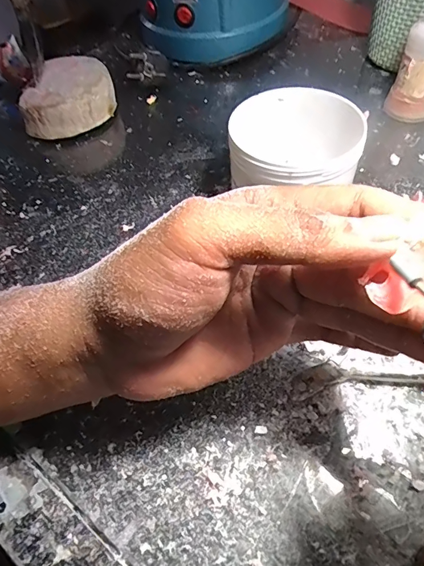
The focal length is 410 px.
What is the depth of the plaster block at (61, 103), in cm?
38.7
